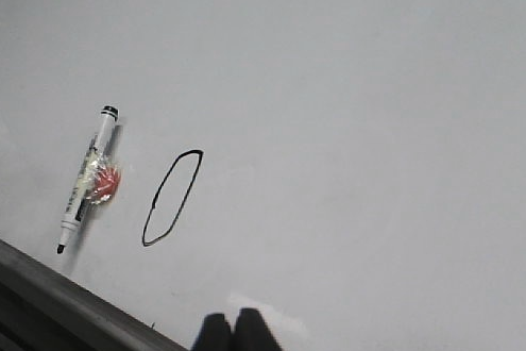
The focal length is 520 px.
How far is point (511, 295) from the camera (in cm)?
25.4
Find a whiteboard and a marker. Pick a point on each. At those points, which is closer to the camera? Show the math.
Whiteboard: at (375, 113), depth: about 33.2 cm
Marker: at (78, 203), depth: about 44.4 cm
Compare the depths: 33.2 < 44.4
Closer: whiteboard
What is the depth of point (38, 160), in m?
0.541
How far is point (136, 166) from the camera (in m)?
0.449
